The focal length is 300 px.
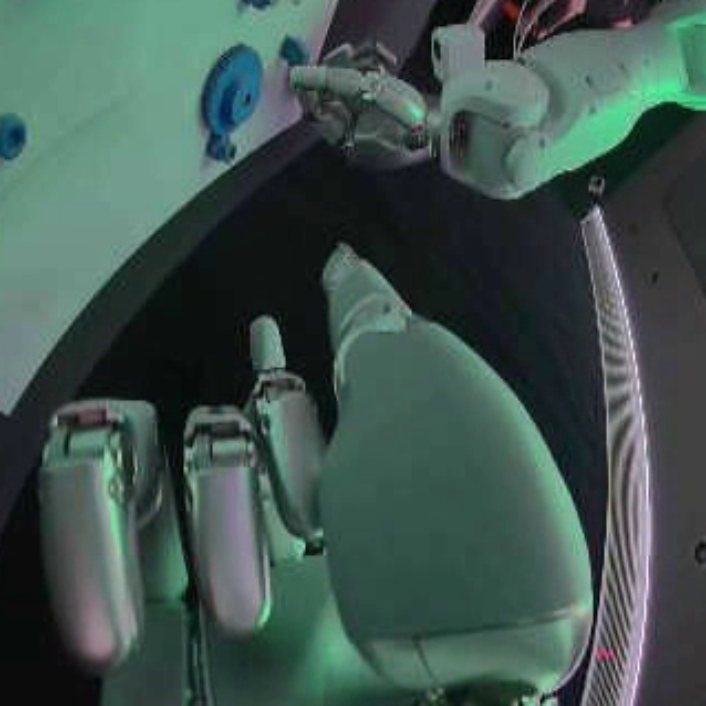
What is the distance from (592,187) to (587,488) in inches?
86.14

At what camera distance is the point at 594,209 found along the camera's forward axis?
2052mm

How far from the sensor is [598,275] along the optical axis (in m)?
1.70

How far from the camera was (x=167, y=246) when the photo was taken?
10.18 inches

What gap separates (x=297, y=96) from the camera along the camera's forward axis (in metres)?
0.29

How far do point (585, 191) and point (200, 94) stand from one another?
3.02 meters

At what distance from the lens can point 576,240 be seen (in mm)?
1874

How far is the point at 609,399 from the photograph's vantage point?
1.26 m

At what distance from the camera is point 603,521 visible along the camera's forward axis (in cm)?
99.0

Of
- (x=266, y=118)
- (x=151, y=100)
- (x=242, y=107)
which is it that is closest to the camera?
(x=151, y=100)

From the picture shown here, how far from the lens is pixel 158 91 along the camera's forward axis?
0.454ft

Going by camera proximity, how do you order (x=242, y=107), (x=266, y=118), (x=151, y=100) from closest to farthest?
(x=151, y=100) < (x=242, y=107) < (x=266, y=118)

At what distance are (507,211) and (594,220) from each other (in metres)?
1.36

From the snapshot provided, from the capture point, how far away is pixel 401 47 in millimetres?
502

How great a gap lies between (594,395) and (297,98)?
1.67 m

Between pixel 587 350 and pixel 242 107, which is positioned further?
pixel 587 350

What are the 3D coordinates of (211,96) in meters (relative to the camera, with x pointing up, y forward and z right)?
(0.152, 0.175, -0.102)

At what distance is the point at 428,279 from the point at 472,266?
0.27 m

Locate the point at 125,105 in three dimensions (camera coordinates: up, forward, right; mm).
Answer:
(118, 122, -131)

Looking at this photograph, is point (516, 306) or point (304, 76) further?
point (516, 306)

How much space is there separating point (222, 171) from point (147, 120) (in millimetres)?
123

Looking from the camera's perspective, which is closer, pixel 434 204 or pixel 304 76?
pixel 304 76

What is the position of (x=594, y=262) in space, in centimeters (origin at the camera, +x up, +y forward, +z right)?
(57.8, 178.9, 181.5)
